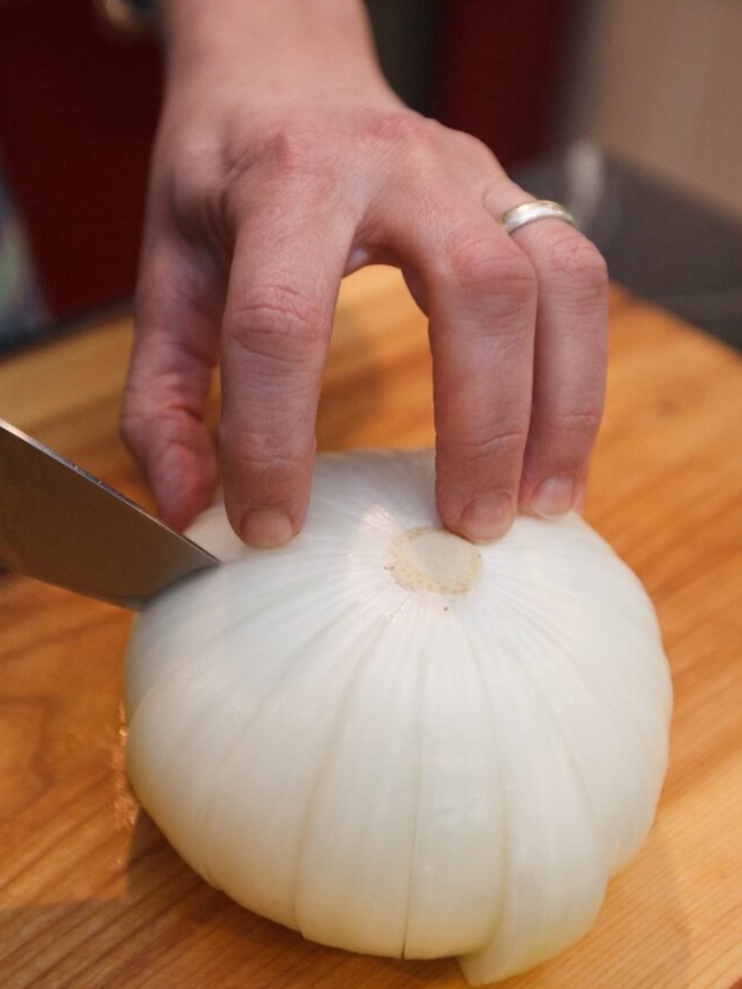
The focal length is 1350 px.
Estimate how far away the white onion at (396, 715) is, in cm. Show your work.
Edge pixels: (124, 715), (671, 715)
Real span ≈ 10.3 cm
Span in pixels = 671 - 124 = 547 px
Distance = focal length * real span / span in pixels = 1350 * 10.3 / 547 = 25.4 cm
